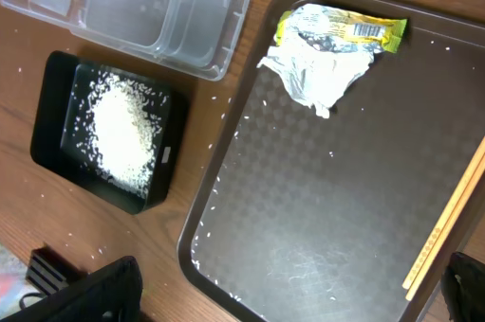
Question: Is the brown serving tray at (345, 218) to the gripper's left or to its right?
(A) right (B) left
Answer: A

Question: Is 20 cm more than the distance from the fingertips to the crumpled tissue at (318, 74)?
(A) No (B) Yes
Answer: A

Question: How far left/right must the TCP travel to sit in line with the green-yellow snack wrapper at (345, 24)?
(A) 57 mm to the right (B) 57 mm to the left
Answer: A

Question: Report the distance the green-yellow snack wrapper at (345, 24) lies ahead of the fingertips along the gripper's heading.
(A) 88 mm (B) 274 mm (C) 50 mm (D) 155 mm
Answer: B

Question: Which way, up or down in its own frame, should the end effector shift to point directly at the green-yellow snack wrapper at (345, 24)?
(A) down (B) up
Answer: B

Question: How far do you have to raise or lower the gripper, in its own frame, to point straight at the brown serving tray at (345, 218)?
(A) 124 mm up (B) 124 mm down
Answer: B

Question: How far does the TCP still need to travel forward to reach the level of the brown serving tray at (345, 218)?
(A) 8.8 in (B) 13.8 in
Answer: A

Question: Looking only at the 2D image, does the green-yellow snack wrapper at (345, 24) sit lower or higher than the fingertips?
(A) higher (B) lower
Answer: A

